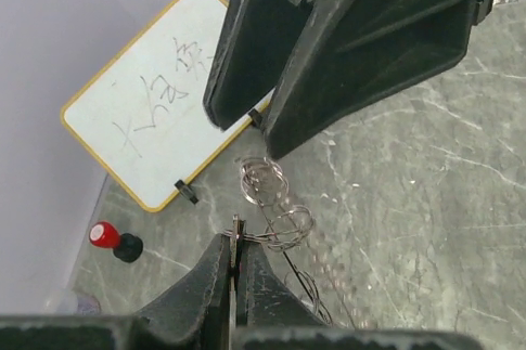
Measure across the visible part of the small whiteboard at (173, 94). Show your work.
Physical size ≈ 20.9 cm
Edge pixels: (127, 46), (224, 147)
Apparent size = √((224 - 127)² + (147 - 46)²) = 140 px
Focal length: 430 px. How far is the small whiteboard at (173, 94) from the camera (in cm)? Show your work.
Depth = focal length · physical size / apparent size = 430 · 20.9 / 140 = 64.2 cm
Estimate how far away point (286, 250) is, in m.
0.524
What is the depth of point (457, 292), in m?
0.424
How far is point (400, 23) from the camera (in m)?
0.132
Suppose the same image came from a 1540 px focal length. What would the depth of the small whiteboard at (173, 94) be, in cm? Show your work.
Depth = focal length · physical size / apparent size = 1540 · 20.9 / 140 = 229.9 cm
